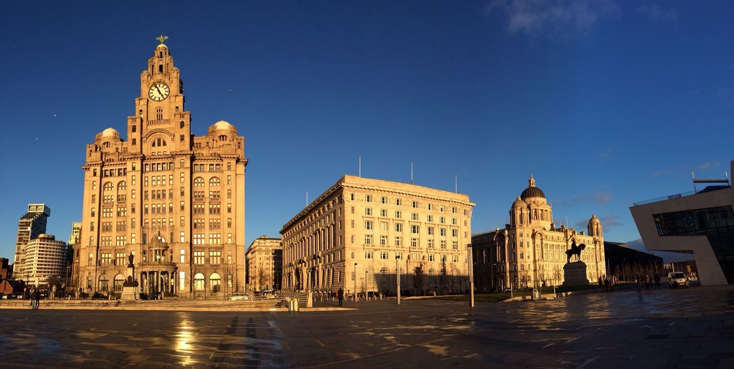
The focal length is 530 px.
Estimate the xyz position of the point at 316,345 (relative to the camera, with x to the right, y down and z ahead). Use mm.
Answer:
(-1924, 6191, 20156)

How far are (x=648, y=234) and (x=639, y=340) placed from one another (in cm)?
6626

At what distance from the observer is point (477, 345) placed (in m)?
19.1

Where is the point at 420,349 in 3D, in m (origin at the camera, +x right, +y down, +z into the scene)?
(1.88, 5.85, 18.59)

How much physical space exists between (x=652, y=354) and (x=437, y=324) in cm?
1519

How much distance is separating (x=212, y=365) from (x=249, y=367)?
4.11ft

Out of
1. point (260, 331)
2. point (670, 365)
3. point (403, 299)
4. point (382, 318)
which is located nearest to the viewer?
point (670, 365)

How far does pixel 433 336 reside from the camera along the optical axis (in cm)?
2242

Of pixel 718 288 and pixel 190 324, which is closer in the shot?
pixel 190 324

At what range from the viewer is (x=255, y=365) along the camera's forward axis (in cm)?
1564

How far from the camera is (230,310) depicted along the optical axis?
47.6 meters

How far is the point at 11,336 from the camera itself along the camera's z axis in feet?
74.7

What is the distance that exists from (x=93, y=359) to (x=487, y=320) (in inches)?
829

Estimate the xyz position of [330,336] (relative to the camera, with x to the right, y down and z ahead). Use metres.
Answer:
(-1.65, 6.77, 23.47)

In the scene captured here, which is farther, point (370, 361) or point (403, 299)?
point (403, 299)

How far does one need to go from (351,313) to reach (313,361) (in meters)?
26.4

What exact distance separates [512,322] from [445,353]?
1158 centimetres

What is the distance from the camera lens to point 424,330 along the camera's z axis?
82.3ft

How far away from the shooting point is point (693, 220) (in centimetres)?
7050

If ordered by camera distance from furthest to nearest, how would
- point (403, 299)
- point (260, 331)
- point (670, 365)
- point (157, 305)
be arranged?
point (403, 299) > point (157, 305) > point (260, 331) > point (670, 365)

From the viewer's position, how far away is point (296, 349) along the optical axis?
62.6 feet

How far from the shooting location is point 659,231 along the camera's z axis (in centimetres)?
7456

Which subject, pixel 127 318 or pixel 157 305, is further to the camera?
pixel 157 305
